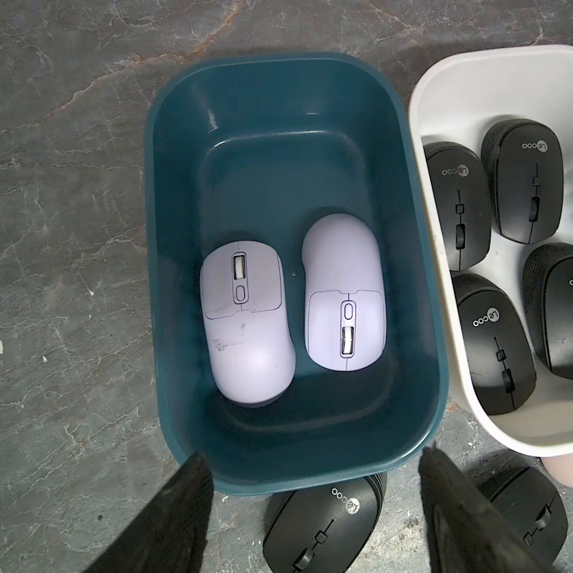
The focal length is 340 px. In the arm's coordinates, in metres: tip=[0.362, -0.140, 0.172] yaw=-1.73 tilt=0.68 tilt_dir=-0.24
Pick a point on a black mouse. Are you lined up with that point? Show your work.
Black mouse: at (493, 331)
Going straight down, the gripper lands at: (303, 405)
Offset right in the picture: about 0.133 m
Offset up in the picture: about 0.049 m
Picture right, in the arm's axes = (cos(yaw), sin(yaw)) = (cos(-1.73), sin(-1.73)) = (-0.159, -0.987)
Picture up, in the arm's axes = (-sin(yaw), cos(yaw)) = (0.987, -0.159)
Move = offset right * picture right + offset up * picture up = 0.133 * (-0.159, -0.987) + 0.049 * (0.987, -0.159) = (0.027, -0.139) m
Target = tip + move = (0.362, -0.140) + (0.027, -0.139) = (0.389, -0.279) m
Distance to move = sqrt(0.027^2 + (-0.139)^2) = 0.142 m
Lined up (within 0.02 m)? 0.142 >= 0.02, so no
